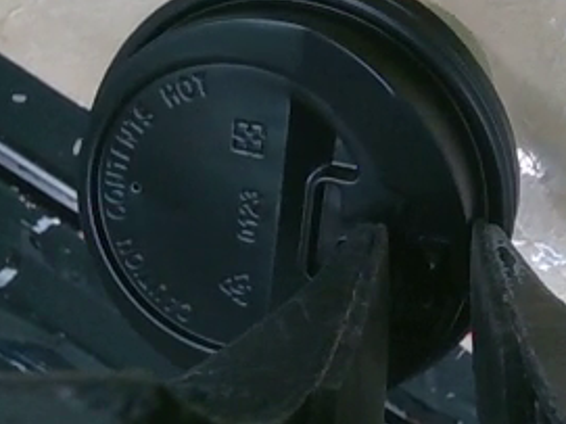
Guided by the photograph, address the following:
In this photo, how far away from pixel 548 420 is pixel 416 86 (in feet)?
0.266

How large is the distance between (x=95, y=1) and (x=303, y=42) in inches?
6.77

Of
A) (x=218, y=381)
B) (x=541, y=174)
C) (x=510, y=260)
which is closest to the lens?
(x=218, y=381)

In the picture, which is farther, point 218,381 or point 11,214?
point 11,214

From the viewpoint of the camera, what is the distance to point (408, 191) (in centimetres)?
14.2

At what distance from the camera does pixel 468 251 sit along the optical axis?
141mm

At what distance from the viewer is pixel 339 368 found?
0.296 ft

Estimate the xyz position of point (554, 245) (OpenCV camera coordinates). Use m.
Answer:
(0.089, 0.011, 0.261)

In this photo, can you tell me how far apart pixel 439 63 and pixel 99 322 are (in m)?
0.215

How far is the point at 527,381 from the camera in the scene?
0.083 m

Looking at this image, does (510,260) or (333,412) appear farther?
(510,260)

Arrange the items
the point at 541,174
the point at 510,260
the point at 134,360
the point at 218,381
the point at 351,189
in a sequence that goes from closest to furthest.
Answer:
the point at 218,381 → the point at 510,260 → the point at 351,189 → the point at 541,174 → the point at 134,360

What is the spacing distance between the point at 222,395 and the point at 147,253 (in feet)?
0.283

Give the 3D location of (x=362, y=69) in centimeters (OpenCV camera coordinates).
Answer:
(1.3, -2.3, 13.5)

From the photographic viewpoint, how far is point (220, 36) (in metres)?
0.141

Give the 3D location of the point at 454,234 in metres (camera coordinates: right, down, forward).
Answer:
(0.030, 0.004, 0.143)

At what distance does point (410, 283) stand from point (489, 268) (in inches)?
1.18

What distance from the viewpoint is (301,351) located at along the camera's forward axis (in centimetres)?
9.1

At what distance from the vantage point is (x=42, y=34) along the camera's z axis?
30.0 cm

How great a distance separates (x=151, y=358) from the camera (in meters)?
0.322

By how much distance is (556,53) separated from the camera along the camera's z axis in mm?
242

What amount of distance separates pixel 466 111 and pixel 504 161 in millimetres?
14
